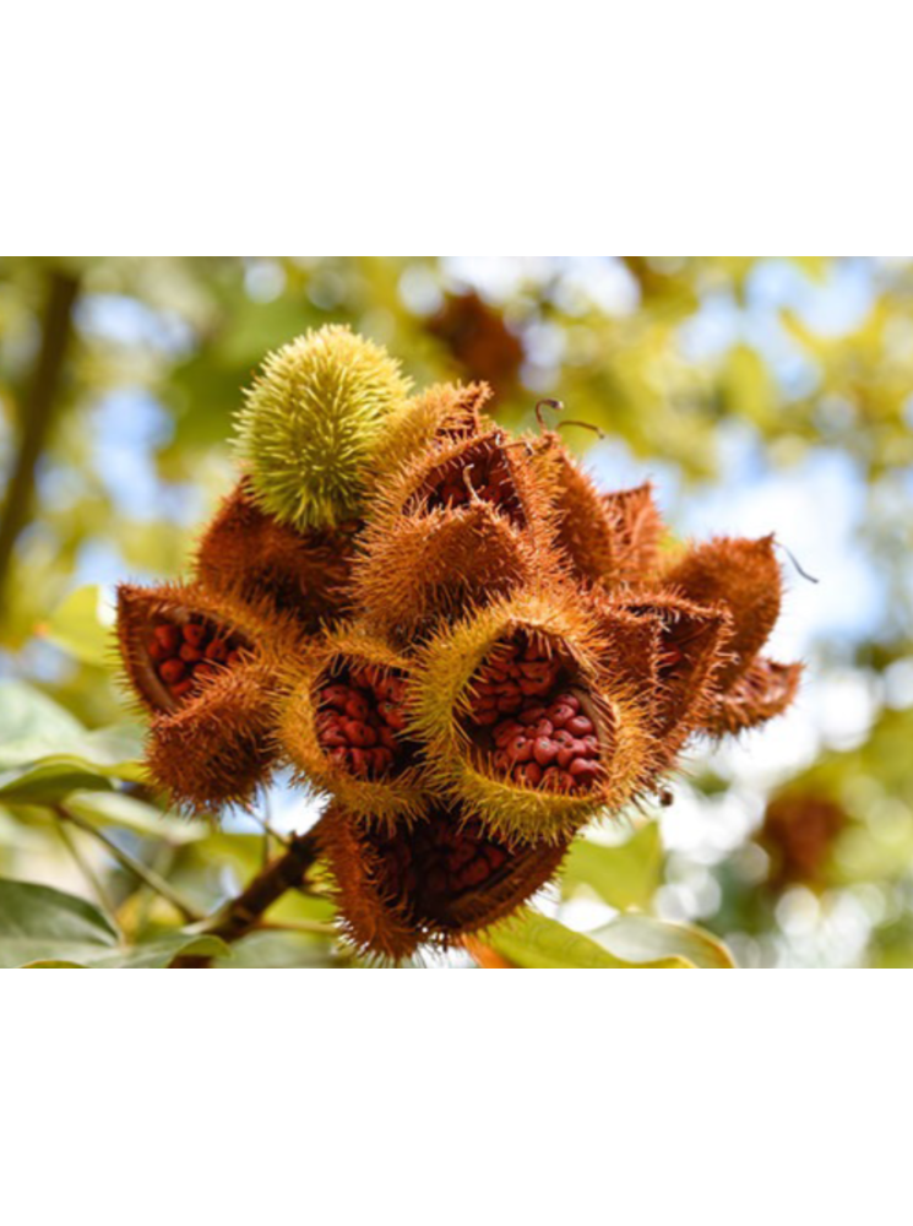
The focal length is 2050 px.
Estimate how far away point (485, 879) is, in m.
0.368
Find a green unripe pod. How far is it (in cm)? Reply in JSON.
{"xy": [319, 426], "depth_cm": 38.8}
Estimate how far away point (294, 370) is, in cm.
39.6
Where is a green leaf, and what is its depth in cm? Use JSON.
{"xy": [559, 947], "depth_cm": 43.4}
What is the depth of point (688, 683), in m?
0.378
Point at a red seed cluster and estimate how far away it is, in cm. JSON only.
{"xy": [534, 720], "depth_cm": 35.4}
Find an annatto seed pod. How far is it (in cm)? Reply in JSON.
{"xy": [528, 717], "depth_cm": 35.5}
